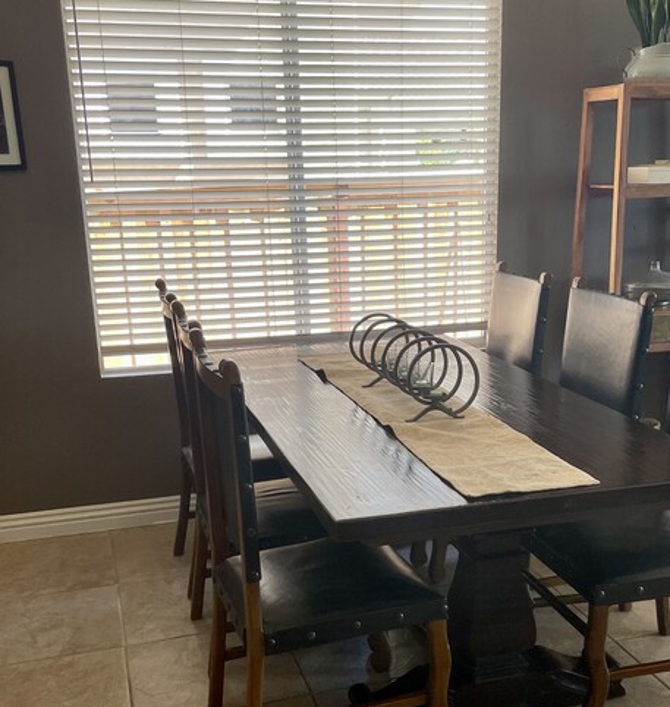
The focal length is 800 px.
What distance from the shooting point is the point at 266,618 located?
5.60 ft

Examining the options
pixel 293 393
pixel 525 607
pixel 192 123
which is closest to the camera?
pixel 525 607

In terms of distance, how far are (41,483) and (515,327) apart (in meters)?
1.85

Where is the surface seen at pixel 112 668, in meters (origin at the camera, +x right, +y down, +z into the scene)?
(-0.61, 0.87, 2.30)

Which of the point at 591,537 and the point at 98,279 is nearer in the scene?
the point at 591,537

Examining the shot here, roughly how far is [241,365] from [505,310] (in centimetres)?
96

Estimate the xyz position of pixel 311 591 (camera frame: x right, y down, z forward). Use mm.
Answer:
(-49, 513, 1767)

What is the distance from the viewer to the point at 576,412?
2.08m

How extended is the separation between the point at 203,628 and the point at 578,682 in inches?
43.1

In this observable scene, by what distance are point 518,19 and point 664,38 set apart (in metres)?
0.57

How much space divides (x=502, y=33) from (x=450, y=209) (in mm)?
725

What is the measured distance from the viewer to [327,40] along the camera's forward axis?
3011 millimetres

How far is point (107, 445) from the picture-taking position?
3.14 metres

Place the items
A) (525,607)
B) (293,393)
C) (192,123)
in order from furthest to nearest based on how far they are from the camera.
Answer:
(192,123) → (293,393) → (525,607)

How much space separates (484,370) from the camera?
2539 millimetres

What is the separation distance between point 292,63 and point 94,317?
3.96 ft

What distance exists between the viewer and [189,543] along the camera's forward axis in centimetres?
308

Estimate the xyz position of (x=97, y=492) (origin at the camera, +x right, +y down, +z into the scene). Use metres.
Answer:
(-0.90, 0.53, 3.16)

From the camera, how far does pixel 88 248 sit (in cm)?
298

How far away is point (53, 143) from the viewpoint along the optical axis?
2.86 meters

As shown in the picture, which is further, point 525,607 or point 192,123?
point 192,123

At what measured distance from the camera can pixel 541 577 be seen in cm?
264

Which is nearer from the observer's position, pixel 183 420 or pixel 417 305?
pixel 183 420
